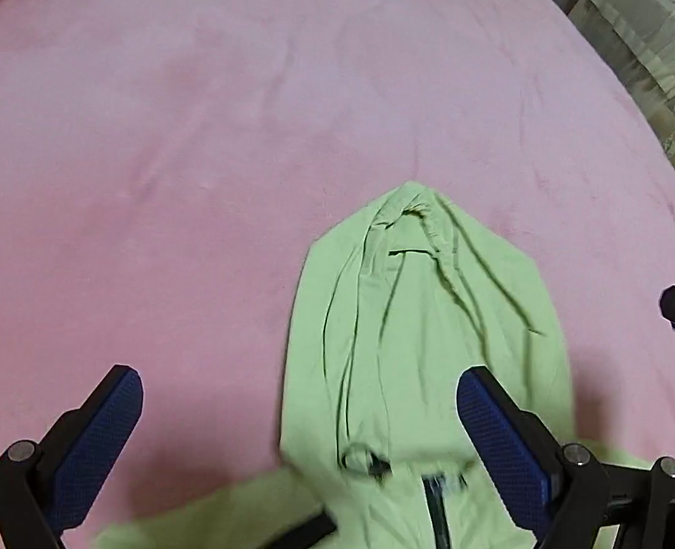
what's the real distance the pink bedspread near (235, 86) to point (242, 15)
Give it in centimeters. Estimated: 18.6 centimeters.
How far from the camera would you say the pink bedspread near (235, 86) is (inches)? Maybe 16.0 inches.
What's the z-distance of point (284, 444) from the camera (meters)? 0.247 meters, roughly.
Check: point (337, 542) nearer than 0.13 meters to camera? No.
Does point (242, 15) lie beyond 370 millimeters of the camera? Yes.
